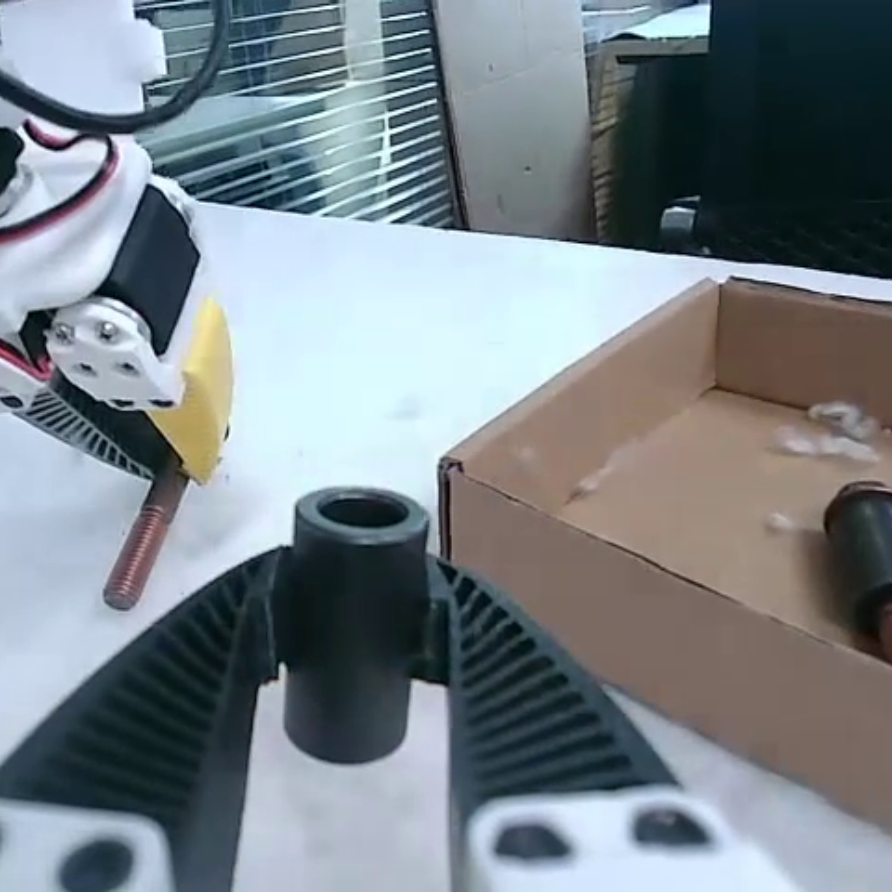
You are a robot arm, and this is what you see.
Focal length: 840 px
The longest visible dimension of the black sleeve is 4.1 centimeters.
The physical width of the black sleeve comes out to 2.2 centimeters.
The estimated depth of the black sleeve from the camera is 12.0 centimeters.
